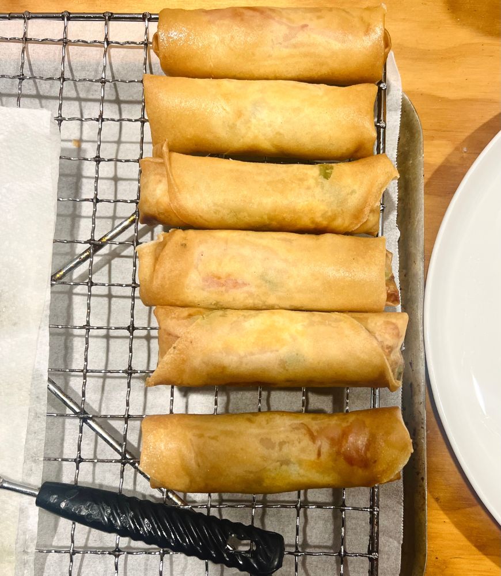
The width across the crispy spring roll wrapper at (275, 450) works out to 3 cm.
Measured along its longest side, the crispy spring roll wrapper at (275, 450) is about 11 cm.
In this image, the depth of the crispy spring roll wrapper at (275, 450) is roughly 31 cm.
